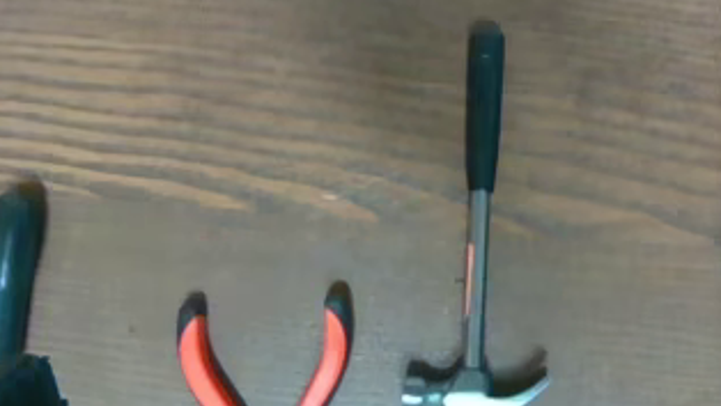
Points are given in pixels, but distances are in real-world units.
[INFO] distance the spot at pixel column 363, row 76 to the spot at pixel column 611, row 182: 132 millimetres
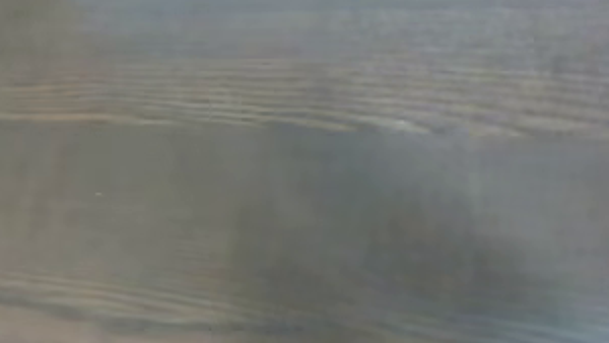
[INFO] distance the spot at pixel column 315, row 339 to the spot at pixel column 5, row 313: 255 millimetres
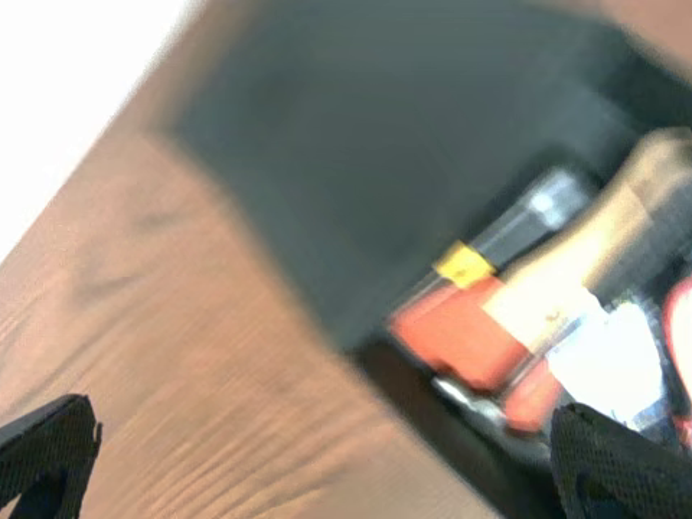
[INFO] distance the spot at pixel column 588, row 240 to the spot at pixel column 352, row 413: 188 millimetres
